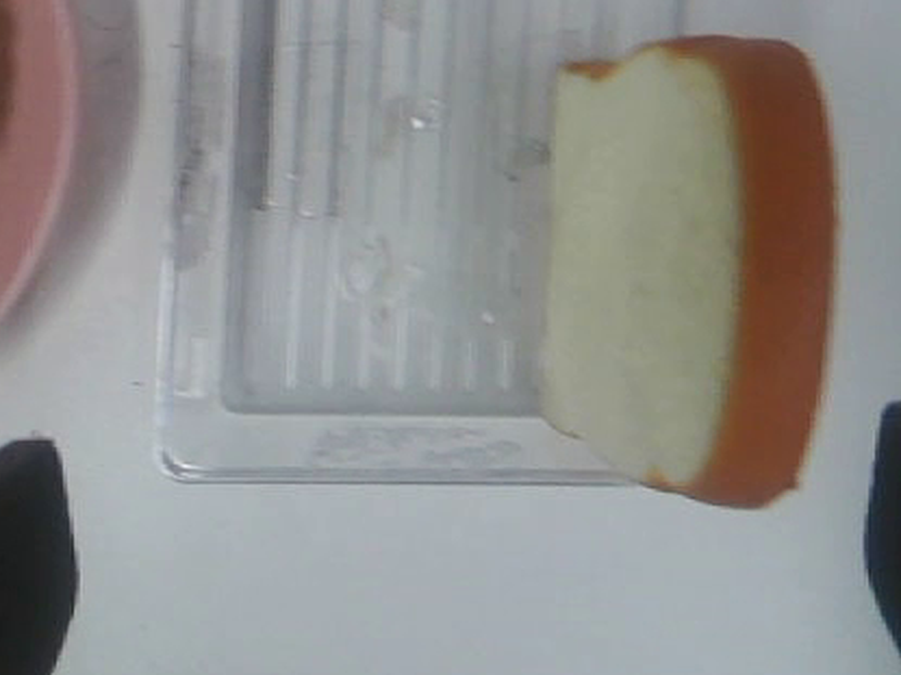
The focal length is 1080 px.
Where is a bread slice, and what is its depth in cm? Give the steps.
Position in the image: (680, 268)
Endpoints: (677, 494), (702, 37)
Size in pixels = √((702 - 677)² + (494 - 37)²) = 458 px
Actual size ≈ 9.6 cm
Depth = focal length · actual size / size in pixels = 1080 · 9.6 / 458 = 22.6 cm
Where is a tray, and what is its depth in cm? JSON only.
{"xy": [411, 126], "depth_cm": 32.8}
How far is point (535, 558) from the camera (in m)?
0.333
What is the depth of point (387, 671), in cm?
33.1
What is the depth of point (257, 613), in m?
0.329
